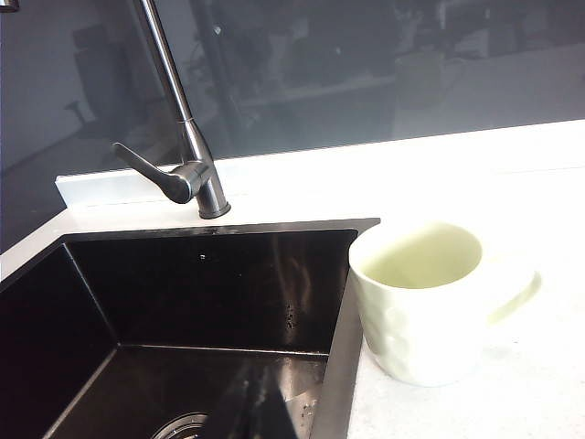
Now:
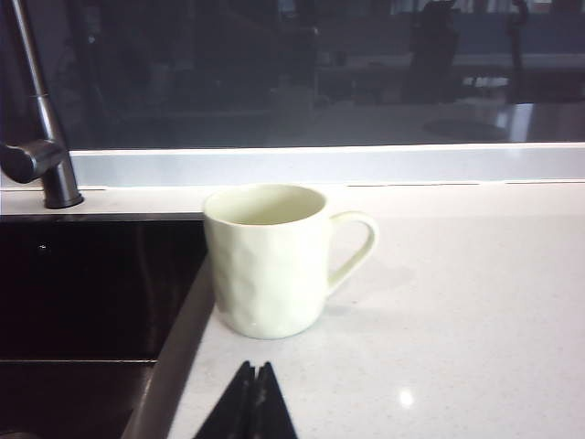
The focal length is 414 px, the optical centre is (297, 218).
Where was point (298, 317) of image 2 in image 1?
[455, 368]
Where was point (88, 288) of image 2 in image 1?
[243, 291]
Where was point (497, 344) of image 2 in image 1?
out of view
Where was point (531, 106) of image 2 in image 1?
out of view
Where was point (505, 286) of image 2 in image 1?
out of view
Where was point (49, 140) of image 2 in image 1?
[198, 160]
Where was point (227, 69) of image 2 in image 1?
[352, 62]
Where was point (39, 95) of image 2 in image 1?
[186, 120]
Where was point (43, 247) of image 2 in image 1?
[203, 256]
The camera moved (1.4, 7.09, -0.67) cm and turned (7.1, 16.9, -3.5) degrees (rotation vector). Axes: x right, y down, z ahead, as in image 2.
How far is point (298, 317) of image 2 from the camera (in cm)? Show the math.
In image 1: (455, 368)
Lens distortion: small
Corrected for the turn = (455, 368) rotated by (-7.1, -16.9, 3.5) degrees = (320, 423)
Disparity in y = 423 - 317 = 106 px
Pixels from centre = 423 - 218 = 205 px
Depth = (focal length * move down - pixels from centre * move ahead) / disparity = (414 * 7.09 - 205 * (-0.67)) / 106 = (2935.26 - (-137.35)) / 106 = 3072.61 / 106 = 29.0 cm
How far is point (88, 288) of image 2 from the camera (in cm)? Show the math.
In image 1: (243, 291)
Lens distortion: small
Corrected for the turn = (243, 291) rotated by (-7.1, -16.9, 3.5) degrees = (99, 347)
Disparity in y = 347 - 288 = 59 px
Pixels from centre = 347 - 218 = 129 px
Depth = (focal length * move down - pixels from centre * move ahead) / disparity = (414 * 7.09 - 129 * (-0.67)) / 59 = (2935.26 - (-86.43)) / 59 = 3021.69 / 59 = 51.2 cm
